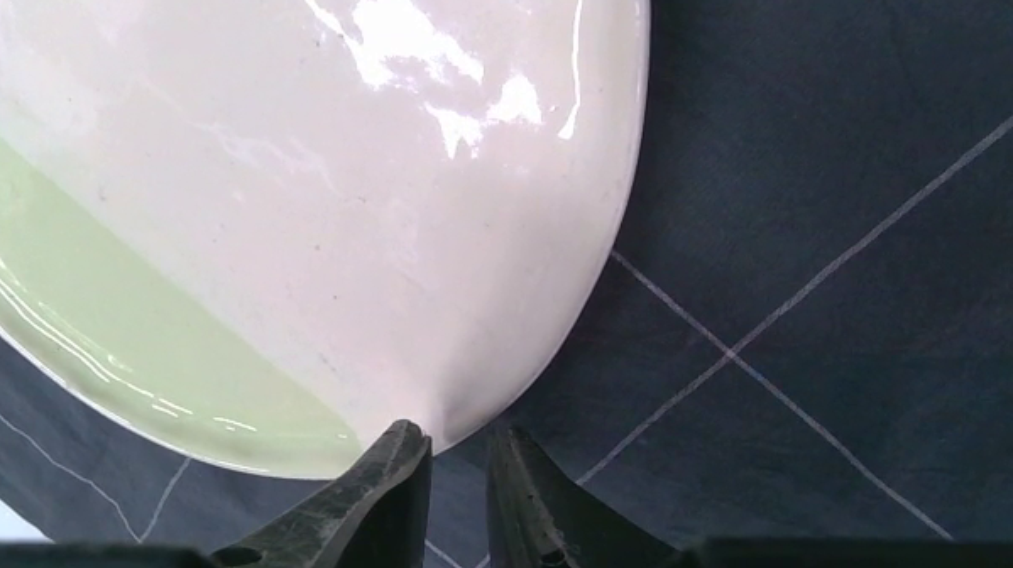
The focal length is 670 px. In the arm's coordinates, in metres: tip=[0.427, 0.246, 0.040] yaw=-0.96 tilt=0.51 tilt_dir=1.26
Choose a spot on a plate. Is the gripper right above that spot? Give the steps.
Plate: pixel (286, 202)
Going straight down, the gripper lands at: (464, 421)
Gap right in the picture ~ -0.042 m
Gap up in the picture ~ 0.046 m
Picture right, in the arm's axes = (cos(yaw), sin(yaw)) = (cos(-0.96), sin(-0.96)) = (0.574, -0.819)
Picture up, in the arm's axes = (-sin(yaw), cos(yaw)) = (0.819, 0.574)
Move = gap right * picture right + gap up * picture up = -0.042 * (0.574, -0.819) + 0.046 * (0.819, 0.574) = (0.014, 0.061) m
Target = tip + move = (0.427, 0.246) + (0.014, 0.061) = (0.441, 0.307) m
Length of the move = sqrt(0.014**2 + 0.061**2) = 0.063 m
Lined up (within 0.02 m)? 0.063 >= 0.02, so no
